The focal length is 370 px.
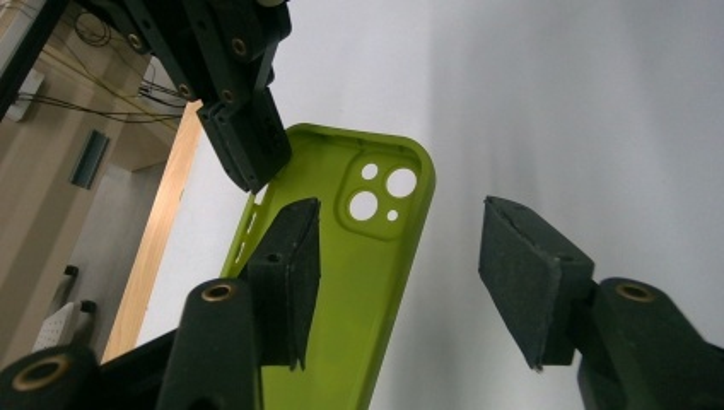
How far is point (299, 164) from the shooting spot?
6.77 inches

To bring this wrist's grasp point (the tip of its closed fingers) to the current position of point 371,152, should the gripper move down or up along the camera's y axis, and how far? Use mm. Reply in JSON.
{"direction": "up", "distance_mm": 30}

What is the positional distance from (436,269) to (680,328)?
192 millimetres

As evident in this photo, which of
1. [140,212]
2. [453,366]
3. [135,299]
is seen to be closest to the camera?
[453,366]

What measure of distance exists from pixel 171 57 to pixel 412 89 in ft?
0.733

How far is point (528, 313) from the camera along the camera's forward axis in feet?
0.260

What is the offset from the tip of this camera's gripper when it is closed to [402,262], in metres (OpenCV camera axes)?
(0.005, 0.014, 0.024)

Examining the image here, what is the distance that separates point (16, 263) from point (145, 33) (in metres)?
1.414

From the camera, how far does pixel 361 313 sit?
14.0cm

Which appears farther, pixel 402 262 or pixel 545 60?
pixel 545 60

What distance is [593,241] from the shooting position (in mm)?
207

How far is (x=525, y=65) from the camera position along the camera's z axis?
0.273 metres

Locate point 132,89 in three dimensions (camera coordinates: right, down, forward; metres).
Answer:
(-0.930, -0.464, 1.481)

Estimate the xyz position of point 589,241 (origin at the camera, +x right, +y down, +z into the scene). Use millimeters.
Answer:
(128, 21, 208)

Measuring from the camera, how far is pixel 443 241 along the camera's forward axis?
0.253 m

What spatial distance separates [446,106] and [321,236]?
0.612 feet

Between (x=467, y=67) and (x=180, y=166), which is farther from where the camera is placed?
(x=180, y=166)

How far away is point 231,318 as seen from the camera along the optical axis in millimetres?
62

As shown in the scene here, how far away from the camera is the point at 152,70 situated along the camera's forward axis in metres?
1.573

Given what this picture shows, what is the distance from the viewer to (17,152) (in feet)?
3.744

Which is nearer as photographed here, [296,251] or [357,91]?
[296,251]

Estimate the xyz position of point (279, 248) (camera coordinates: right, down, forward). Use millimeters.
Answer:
(-18, 9, 79)

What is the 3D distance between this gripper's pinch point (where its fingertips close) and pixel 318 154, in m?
0.071

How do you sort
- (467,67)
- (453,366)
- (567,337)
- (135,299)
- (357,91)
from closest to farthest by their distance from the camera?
(567,337) → (453,366) → (467,67) → (357,91) → (135,299)

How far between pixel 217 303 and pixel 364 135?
0.344ft

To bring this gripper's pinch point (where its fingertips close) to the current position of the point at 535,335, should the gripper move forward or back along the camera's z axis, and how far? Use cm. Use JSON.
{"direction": "back", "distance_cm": 3.7}

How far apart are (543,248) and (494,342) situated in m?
0.159
